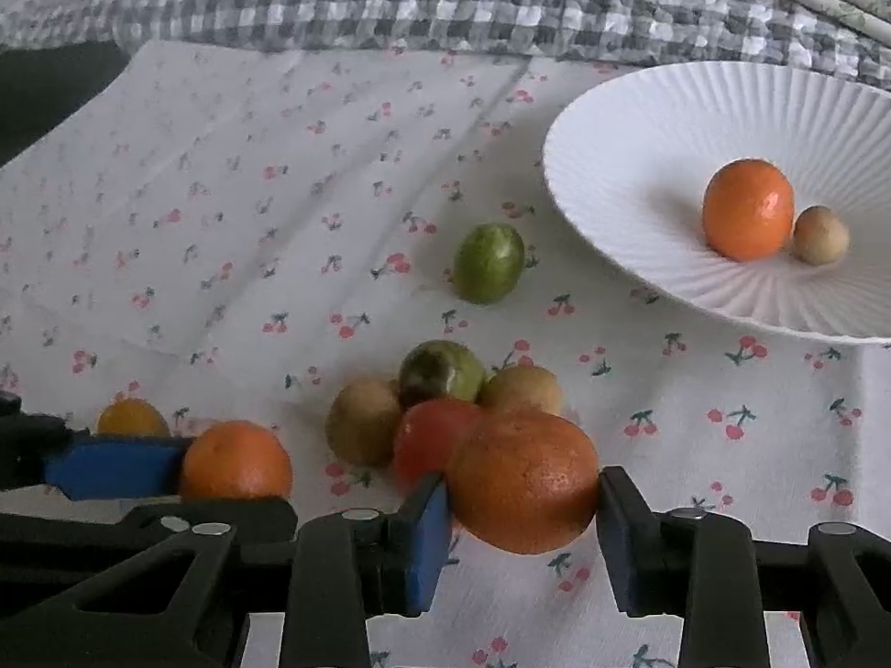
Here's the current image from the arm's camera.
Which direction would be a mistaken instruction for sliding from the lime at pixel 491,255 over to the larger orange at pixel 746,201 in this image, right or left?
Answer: Left.
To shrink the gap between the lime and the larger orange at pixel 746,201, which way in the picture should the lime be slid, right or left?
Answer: Right.
